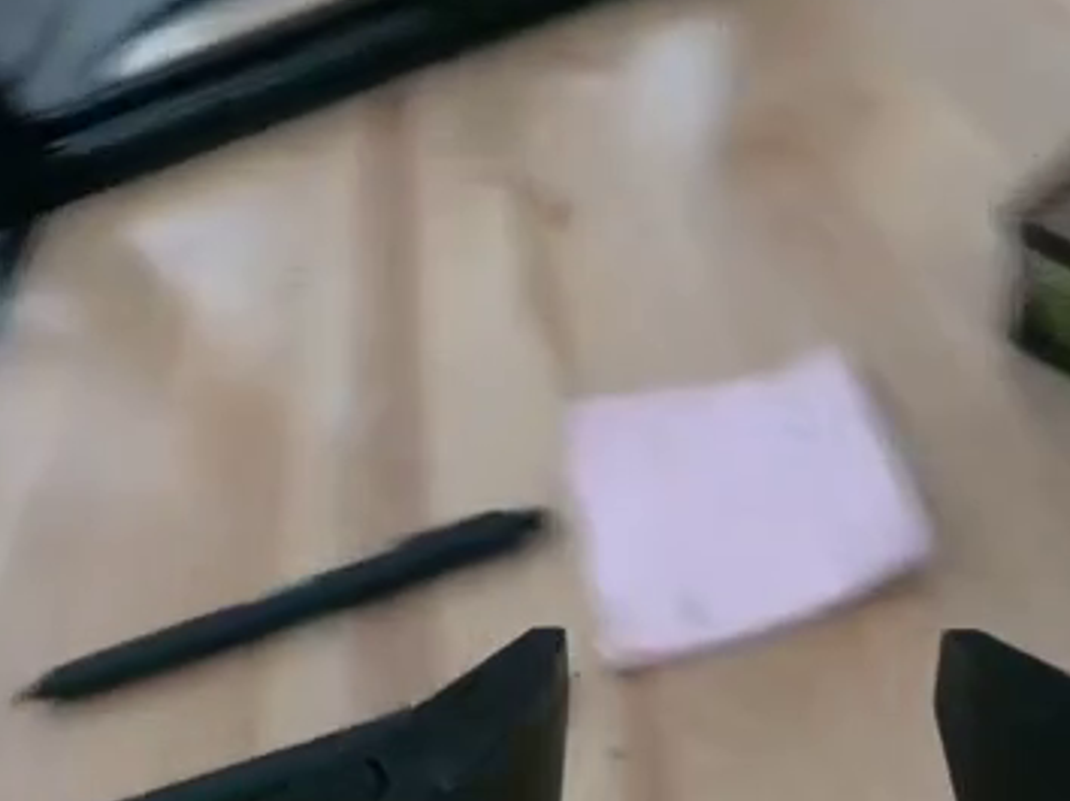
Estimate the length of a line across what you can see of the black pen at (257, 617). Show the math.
Real size ≈ 14.1 cm
Endpoints: (36, 699), (542, 514)
Size in pixels = √((542 − 36)² + (699 − 514)²) = 539 px
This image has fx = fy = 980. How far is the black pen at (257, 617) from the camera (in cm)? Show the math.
Depth = focal length × real size ÷ size in pixels = 980 × 14.1 ÷ 539 = 25.6 cm
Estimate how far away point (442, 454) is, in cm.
27.4
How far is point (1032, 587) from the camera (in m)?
0.202
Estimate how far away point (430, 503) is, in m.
0.263
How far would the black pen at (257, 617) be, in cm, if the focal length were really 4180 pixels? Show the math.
Depth = focal length × real size ÷ size in pixels = 4180 × 14.1 ÷ 539 = 109.3 cm
